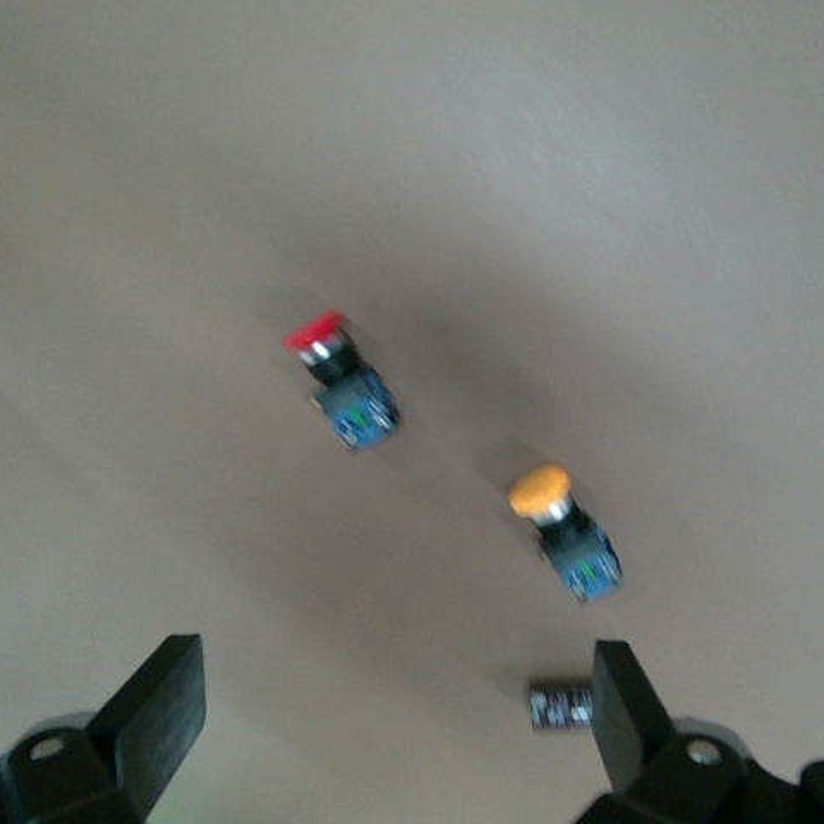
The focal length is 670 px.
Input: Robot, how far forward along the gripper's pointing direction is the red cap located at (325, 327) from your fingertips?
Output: around 0.234 m
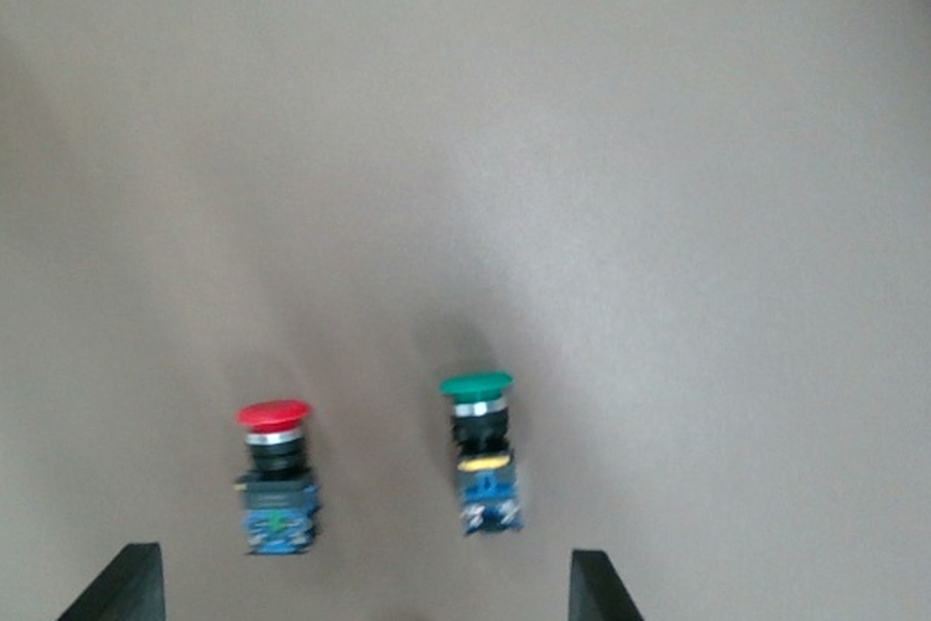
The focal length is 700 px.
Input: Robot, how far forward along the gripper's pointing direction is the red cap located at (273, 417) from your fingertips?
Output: around 0.199 m
